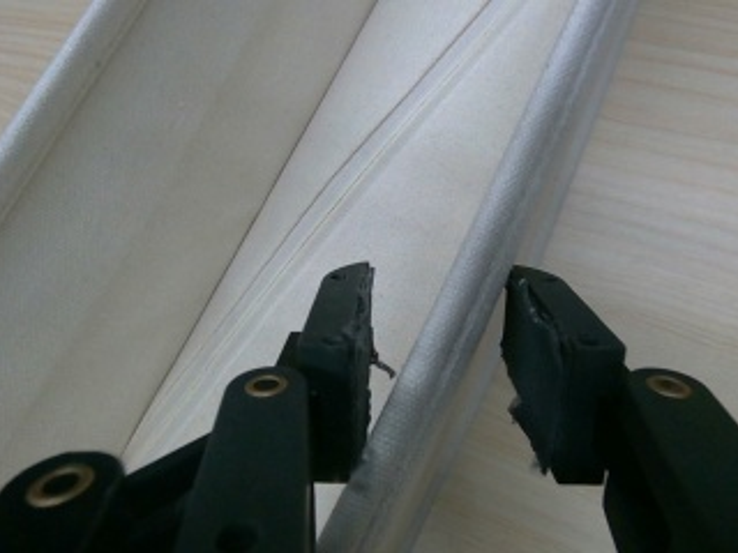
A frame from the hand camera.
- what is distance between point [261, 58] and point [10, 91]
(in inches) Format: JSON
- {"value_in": 6}
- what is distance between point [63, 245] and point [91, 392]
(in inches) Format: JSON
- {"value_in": 2}
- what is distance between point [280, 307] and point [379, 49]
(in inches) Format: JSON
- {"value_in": 5}
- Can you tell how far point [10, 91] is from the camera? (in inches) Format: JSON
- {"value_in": 10}
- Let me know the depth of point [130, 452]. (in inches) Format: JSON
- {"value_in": 8}
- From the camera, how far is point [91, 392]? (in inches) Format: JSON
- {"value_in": 7}
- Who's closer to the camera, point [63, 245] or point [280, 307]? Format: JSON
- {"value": "point [63, 245]"}
